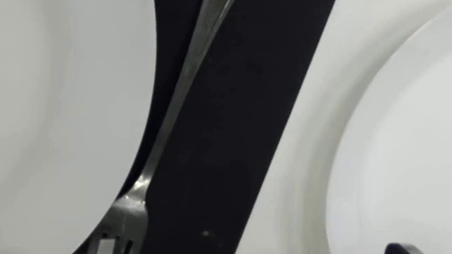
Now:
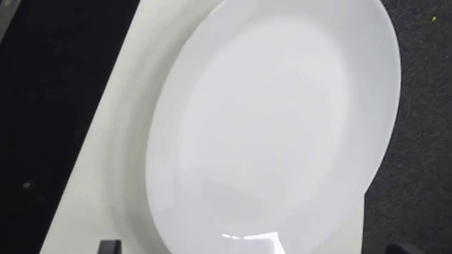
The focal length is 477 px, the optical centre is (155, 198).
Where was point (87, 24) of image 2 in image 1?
[263, 75]
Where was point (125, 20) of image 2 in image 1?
[303, 66]
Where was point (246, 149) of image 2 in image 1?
[449, 184]
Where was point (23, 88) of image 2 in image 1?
[202, 144]
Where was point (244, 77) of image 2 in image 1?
[444, 106]
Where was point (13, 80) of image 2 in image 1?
[193, 137]
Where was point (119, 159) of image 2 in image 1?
[298, 204]
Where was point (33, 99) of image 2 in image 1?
[211, 153]
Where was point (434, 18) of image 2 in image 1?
out of view
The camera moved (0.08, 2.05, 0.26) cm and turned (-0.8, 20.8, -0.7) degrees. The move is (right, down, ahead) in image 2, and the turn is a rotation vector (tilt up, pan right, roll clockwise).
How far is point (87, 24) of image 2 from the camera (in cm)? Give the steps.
In image 1: (263, 75)
Lens distortion: small
With the camera's turn undone = (263, 75) rotated by (0.8, -20.8, 0.7) degrees = (89, 70)
Parallax in y = 70 − 24 = 46 px
Pixels from centre = 70 − 198 = -128 px
Depth = (focal length × move down − pixels from centre × move ahead) / parallax = (477 × 2.05 − (-128) × 0.26) / 46 = (977.85 − (-33.28)) / 46 = 1011.13 / 46 = 22.0 cm
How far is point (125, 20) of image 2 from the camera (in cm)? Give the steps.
In image 1: (303, 66)
Lens distortion: small
With the camera's turn undone = (303, 66) rotated by (0.8, -20.8, 0.7) degrees = (127, 65)
Parallax in y = 65 − 20 = 45 px
Pixels from centre = 65 − 198 = -133 px
Depth = (focal length × move down − pixels from centre × move ahead) / parallax = (477 × 2.05 − (-133) × 0.26) / 45 = (977.85 − (-34.58)) / 45 = 1012.43 / 45 = 22.5 cm
